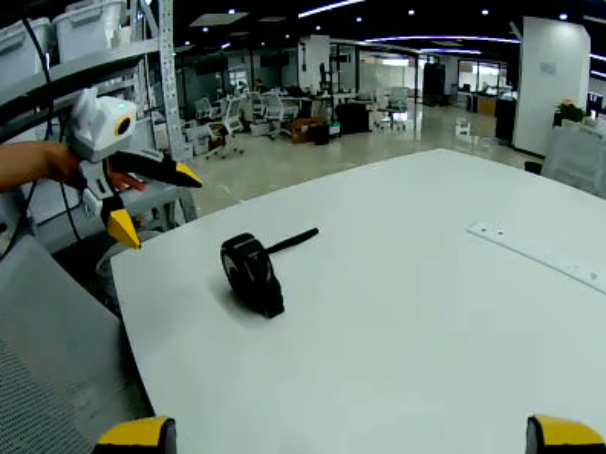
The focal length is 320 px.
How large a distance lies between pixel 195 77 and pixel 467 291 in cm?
671.6

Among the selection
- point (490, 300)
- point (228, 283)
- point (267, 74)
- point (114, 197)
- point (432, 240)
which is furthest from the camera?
point (267, 74)

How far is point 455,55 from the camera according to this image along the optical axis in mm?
5596

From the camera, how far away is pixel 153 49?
2.927 feet

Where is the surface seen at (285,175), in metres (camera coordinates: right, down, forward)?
(-0.211, -0.603, 3.729)

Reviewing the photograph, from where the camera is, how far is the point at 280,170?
154.33 inches

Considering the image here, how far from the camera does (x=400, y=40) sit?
5992mm

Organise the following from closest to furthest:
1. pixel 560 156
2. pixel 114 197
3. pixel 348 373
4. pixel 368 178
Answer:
pixel 348 373, pixel 114 197, pixel 368 178, pixel 560 156

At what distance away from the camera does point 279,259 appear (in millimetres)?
524

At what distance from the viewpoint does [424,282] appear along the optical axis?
16.96 inches

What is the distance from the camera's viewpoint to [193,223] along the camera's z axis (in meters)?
0.69

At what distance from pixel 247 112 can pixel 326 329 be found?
5.98 meters

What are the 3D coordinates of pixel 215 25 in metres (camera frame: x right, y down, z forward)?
(-1.900, -4.083, 5.454)

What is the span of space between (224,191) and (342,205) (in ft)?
9.62

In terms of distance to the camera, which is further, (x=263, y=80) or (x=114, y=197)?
(x=263, y=80)

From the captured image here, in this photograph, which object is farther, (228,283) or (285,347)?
(228,283)

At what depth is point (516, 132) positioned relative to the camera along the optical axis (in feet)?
15.69

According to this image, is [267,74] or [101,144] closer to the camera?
[101,144]

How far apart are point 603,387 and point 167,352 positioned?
524 mm

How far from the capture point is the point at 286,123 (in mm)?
5665

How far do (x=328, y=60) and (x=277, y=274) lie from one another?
6.80 m

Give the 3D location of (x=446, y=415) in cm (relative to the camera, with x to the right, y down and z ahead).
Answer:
(12.9, 17.3, 24.1)

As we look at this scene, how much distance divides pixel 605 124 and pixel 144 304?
608.3 cm
